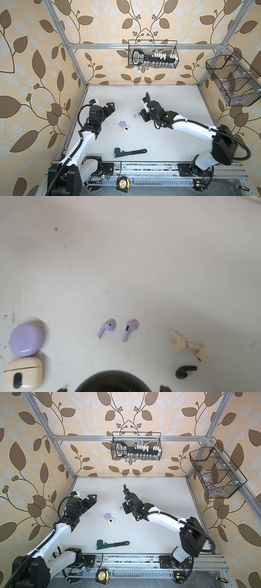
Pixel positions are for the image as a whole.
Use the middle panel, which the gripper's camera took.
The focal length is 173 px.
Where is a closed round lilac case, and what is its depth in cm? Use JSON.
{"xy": [26, 339], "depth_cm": 25.9}
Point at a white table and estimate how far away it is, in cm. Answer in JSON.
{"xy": [100, 257], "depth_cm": 33.1}
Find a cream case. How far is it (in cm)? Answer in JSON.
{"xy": [22, 376], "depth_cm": 23.7}
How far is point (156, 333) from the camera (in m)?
0.27
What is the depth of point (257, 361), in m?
0.24
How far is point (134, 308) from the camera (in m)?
0.29
